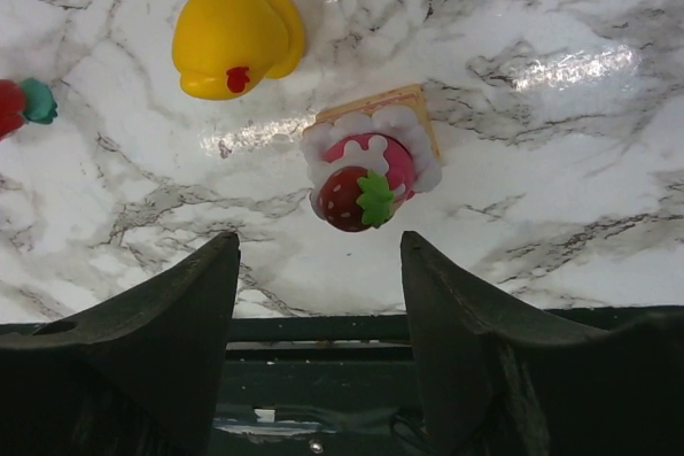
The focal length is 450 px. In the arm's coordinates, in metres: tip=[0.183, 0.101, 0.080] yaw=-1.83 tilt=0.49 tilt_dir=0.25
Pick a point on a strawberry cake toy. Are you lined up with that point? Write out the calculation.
Strawberry cake toy: pixel (371, 148)
Where the gripper would land: (361, 161)
Error right in the picture ≈ 0.013 m
Error up in the picture ≈ 0.025 m
Picture right, in the arm's axes = (cos(yaw), sin(yaw)) = (cos(-1.83), sin(-1.83)) = (-0.256, -0.967)
Picture up, in the arm's axes = (-sin(yaw), cos(yaw)) = (0.967, -0.256)
Move = error right · picture right + error up · picture up = 0.013 · (-0.256, -0.967) + 0.025 · (0.967, -0.256) = (0.021, -0.019) m
Target = tip + move = (0.183, 0.101) + (0.021, -0.019) = (0.204, 0.082) m
Distance to move = √(0.021² + (-0.019)²) = 0.028 m
Lined up (within 0.02 m)? 0.028 ≥ 0.02, so no
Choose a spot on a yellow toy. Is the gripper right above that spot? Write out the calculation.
Yellow toy: pixel (240, 36)
Where the gripper would land: (361, 161)
Error right in the picture ≈ -0.030 m
Error up in the picture ≈ 0.062 m
Picture right, in the arm's axes = (cos(yaw), sin(yaw)) = (cos(-1.83), sin(-1.83)) = (-0.256, -0.967)
Picture up, in the arm's axes = (-sin(yaw), cos(yaw)) = (0.967, -0.256)
Move = error right · picture right + error up · picture up = -0.030 · (-0.256, -0.967) + 0.062 · (0.967, -0.256) = (0.068, 0.013) m
Target = tip + move = (0.183, 0.101) + (0.068, 0.013) = (0.251, 0.114) m
Distance to move = √(0.068² + 0.013²) = 0.069 m
Lined up (within 0.02 m)? 0.069 ≥ 0.02, so no
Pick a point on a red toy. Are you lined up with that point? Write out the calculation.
Red toy: pixel (1, 105)
Where the gripper would land: (361, 161)
Error right in the picture ≈ -0.160 m
Error up in the picture ≈ 0.028 m
Picture right, in the arm's axes = (cos(yaw), sin(yaw)) = (cos(-1.83), sin(-1.83)) = (-0.256, -0.967)
Picture up, in the arm's axes = (-sin(yaw), cos(yaw)) = (0.967, -0.256)
Move = error right · picture right + error up · picture up = -0.160 · (-0.256, -0.967) + 0.028 · (0.967, -0.256) = (0.068, 0.148) m
Target = tip + move = (0.183, 0.101) + (0.068, 0.148) = (0.251, 0.249) m
Distance to move = √(0.068² + 0.148²) = 0.163 m
Lined up (within 0.02 m)? 0.163 ≥ 0.02, so no
